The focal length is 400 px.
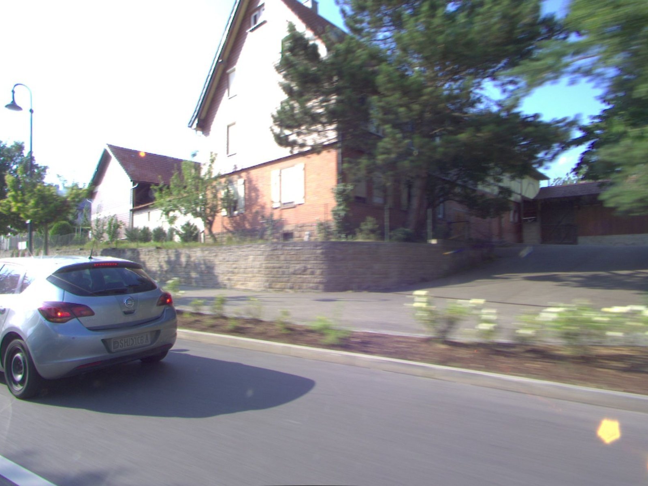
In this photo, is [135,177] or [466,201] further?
[135,177]

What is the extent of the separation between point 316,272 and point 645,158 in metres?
8.88

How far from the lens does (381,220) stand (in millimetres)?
18145

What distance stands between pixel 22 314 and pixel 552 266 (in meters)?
17.1

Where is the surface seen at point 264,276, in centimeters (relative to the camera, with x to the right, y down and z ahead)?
(-213, 116, 1413)

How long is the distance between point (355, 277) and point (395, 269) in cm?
144

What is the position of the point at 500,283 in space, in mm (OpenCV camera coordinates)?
(5631, 1253, 12901)

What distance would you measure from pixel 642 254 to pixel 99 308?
70.5 feet

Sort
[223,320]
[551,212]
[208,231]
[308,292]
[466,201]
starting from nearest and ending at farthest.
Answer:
[223,320]
[308,292]
[466,201]
[208,231]
[551,212]

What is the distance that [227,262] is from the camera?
51.7 ft

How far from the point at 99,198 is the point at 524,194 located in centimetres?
3786

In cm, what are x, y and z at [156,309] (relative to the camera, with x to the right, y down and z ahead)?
(-193, 74, 450)

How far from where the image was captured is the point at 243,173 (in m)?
20.2

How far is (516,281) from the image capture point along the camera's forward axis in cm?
1316

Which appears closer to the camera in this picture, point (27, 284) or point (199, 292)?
point (27, 284)

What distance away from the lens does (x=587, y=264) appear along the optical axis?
1614cm

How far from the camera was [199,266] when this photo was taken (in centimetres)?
1713

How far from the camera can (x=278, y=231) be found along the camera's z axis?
18210 millimetres

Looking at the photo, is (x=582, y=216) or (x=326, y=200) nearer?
(x=326, y=200)

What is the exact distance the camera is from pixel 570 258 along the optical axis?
1824 cm

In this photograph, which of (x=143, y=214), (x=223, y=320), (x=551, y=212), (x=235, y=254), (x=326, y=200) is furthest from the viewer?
(x=551, y=212)

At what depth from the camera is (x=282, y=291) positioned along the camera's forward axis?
45.1 ft

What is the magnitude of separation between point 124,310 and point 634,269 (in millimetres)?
16271
